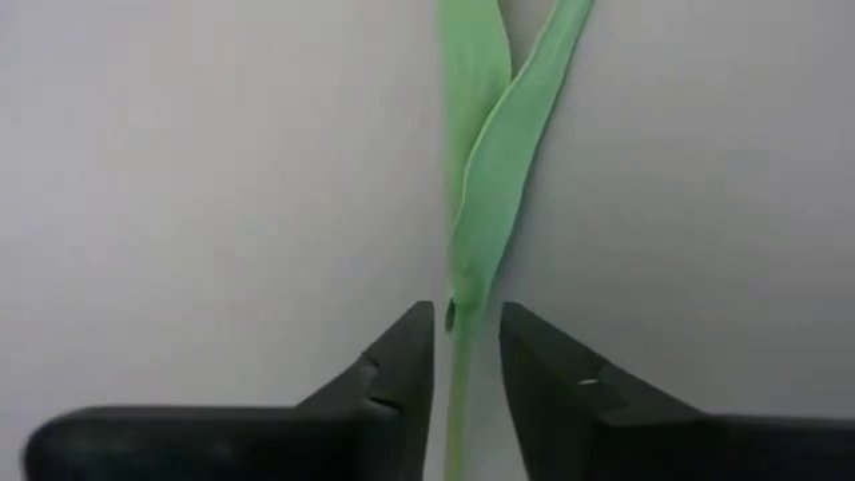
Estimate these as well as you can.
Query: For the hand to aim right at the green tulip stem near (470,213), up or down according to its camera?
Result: Up.
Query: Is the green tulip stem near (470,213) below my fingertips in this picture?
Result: No.
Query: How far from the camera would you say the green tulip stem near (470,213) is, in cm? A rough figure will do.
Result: Roughly 11 cm.
